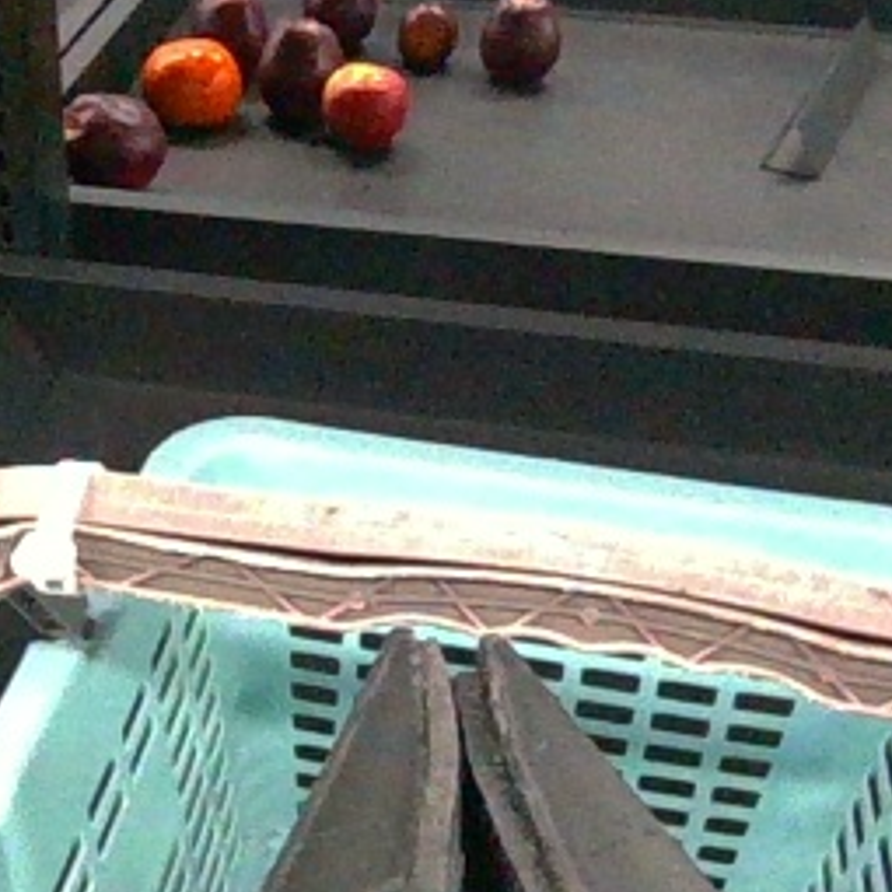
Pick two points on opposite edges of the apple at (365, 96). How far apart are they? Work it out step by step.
Physical size ≈ 7.5 cm
Edge pixels: (365, 64), (365, 152)
Apparent size = 152 - 64 = 88 px
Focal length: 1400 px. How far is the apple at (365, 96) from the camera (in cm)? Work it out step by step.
Depth = focal length · physical size / apparent size = 1400 · 7.5 / 88 = 119.3 cm
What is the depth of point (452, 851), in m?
0.08
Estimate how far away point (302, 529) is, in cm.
28.7
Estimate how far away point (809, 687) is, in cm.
26.8
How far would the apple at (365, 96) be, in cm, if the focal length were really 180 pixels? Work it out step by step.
Depth = focal length · physical size / apparent size = 180 · 7.5 / 88 = 15.3 cm
